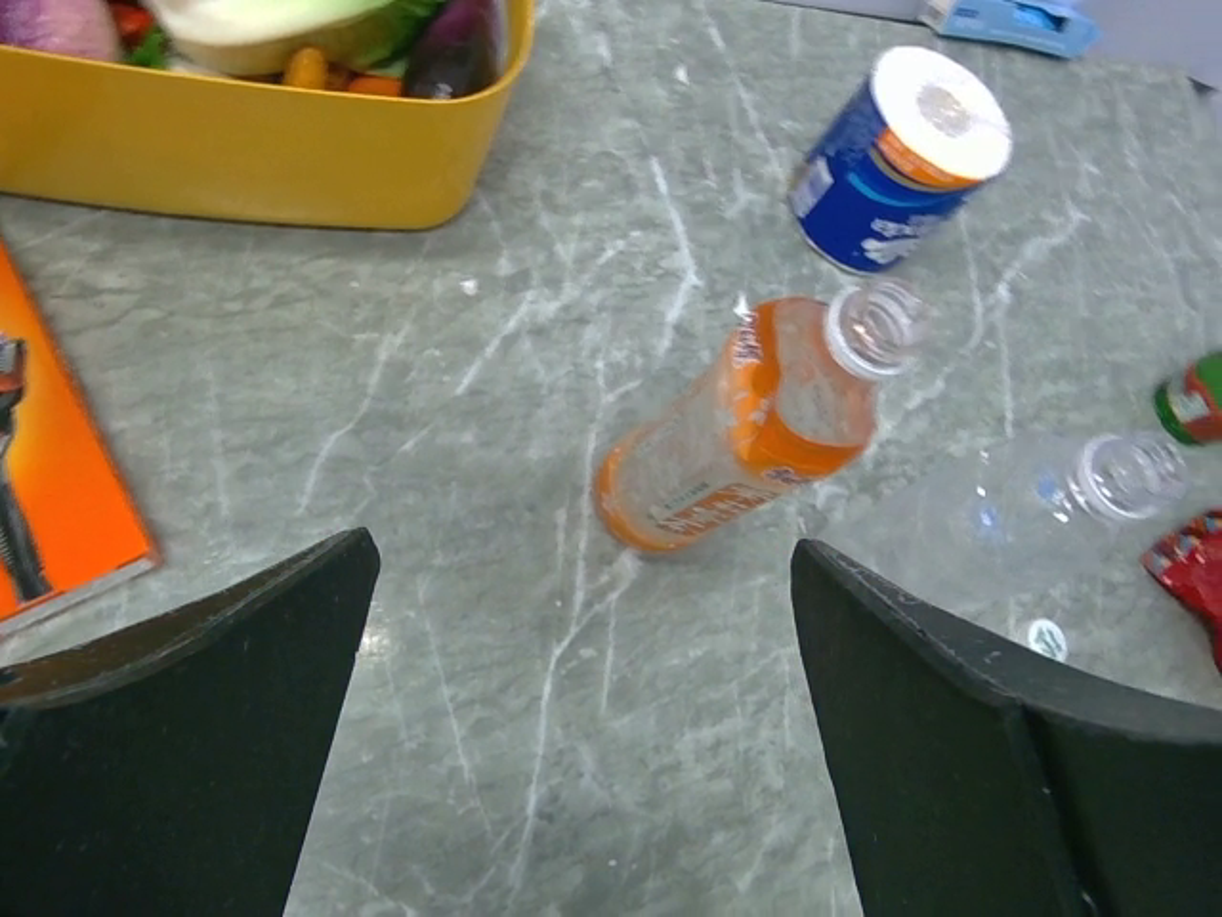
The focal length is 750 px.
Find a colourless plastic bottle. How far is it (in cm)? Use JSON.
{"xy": [778, 415], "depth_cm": 25.1}
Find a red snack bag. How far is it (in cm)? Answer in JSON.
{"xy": [1186, 558], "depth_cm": 51.6}
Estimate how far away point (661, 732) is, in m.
0.383
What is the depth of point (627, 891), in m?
0.353
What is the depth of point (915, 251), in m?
0.559
